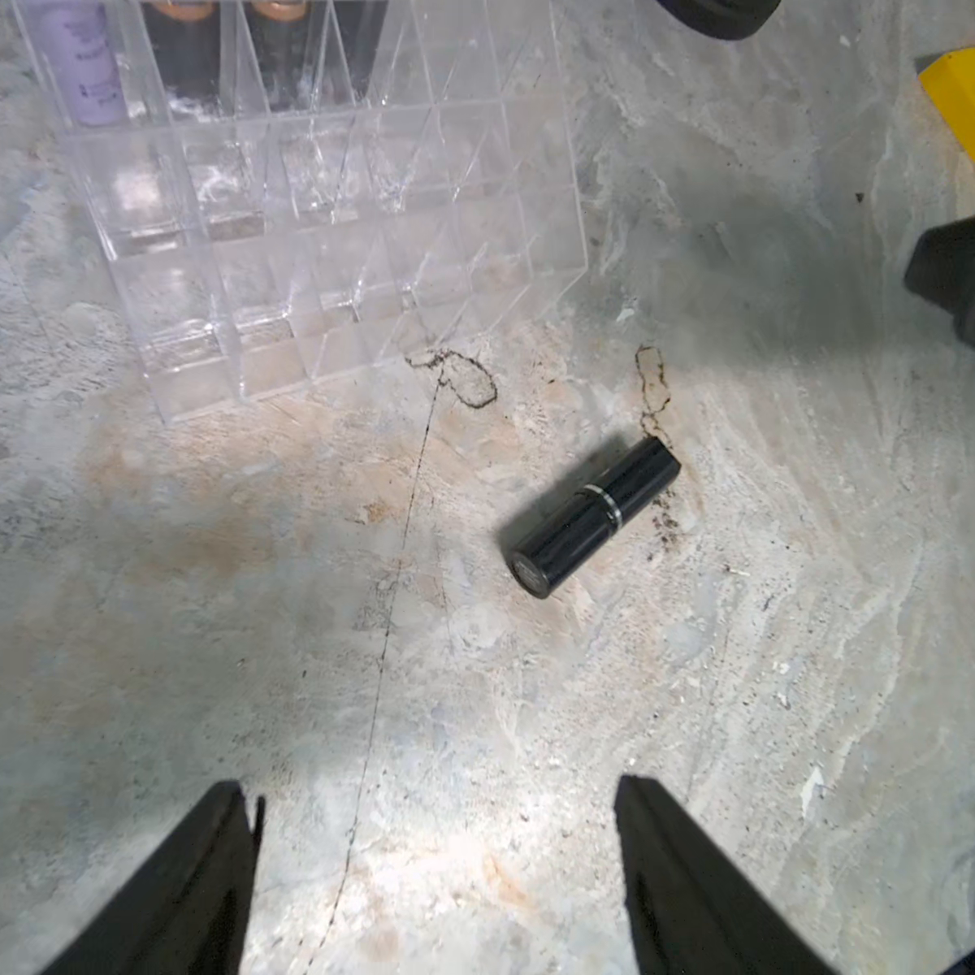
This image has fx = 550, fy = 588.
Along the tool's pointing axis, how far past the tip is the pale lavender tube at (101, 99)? 0.103 m forward.
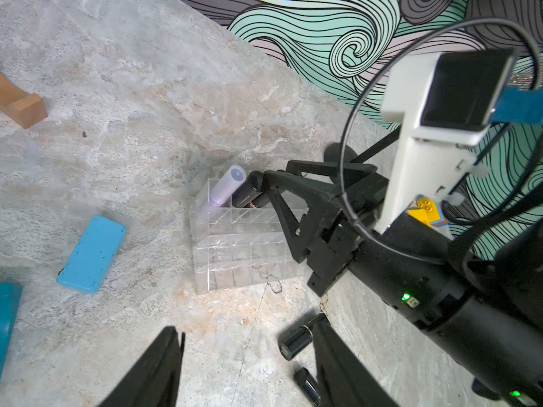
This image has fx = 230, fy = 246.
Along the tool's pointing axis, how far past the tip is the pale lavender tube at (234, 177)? 0.121 m forward.
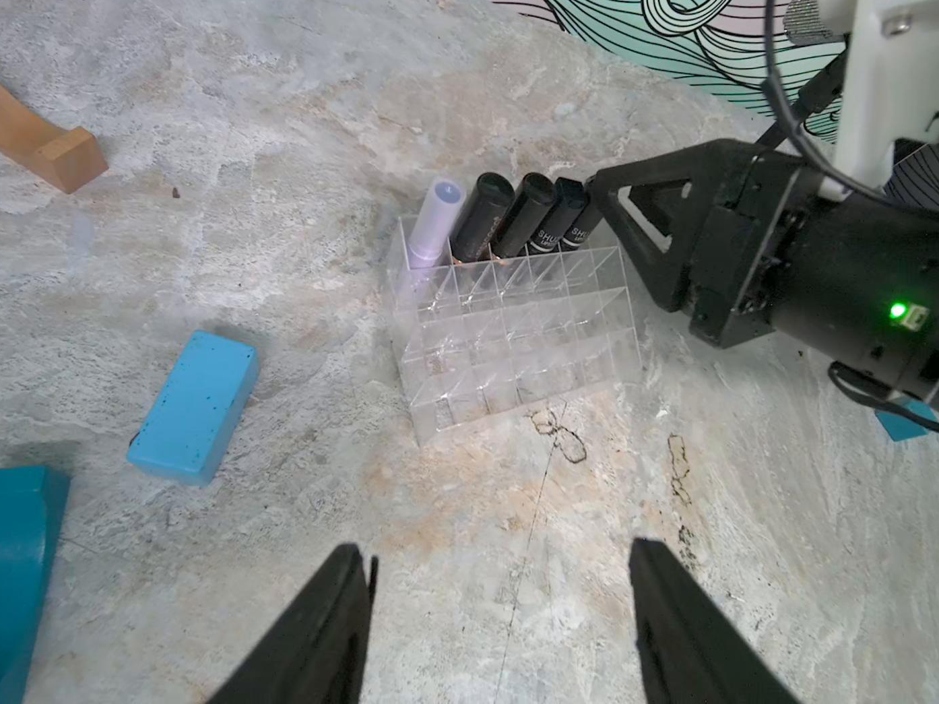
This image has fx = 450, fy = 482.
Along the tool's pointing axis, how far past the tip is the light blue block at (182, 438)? 0.083 m forward.
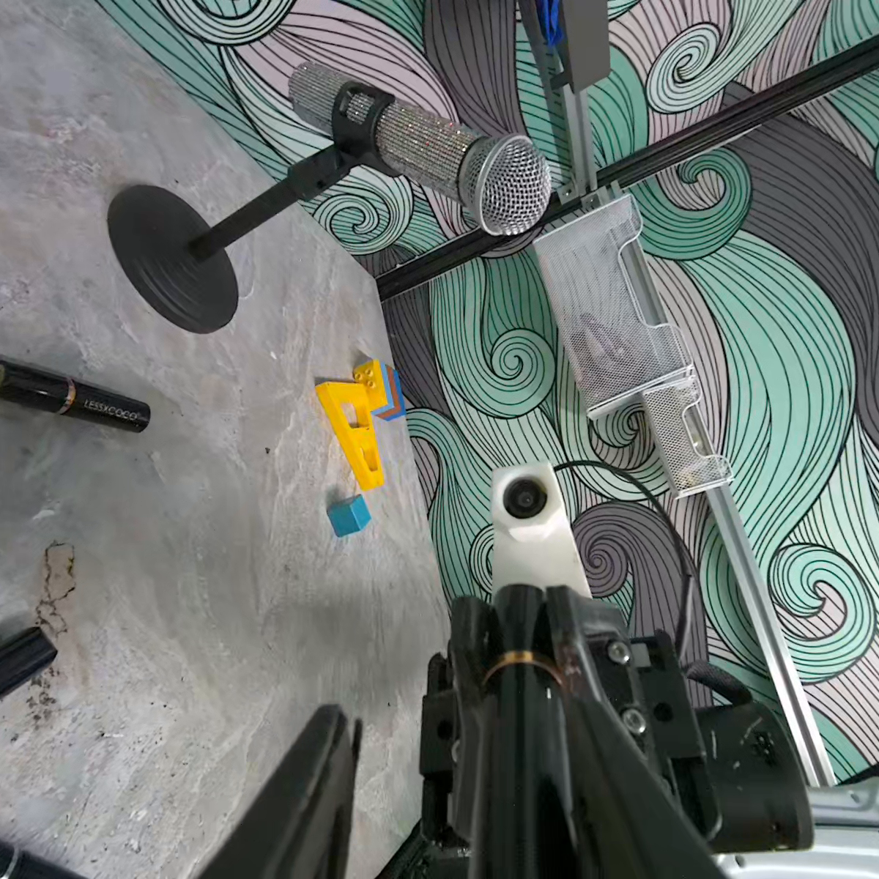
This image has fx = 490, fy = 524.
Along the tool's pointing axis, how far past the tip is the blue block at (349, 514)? 0.361 m forward.
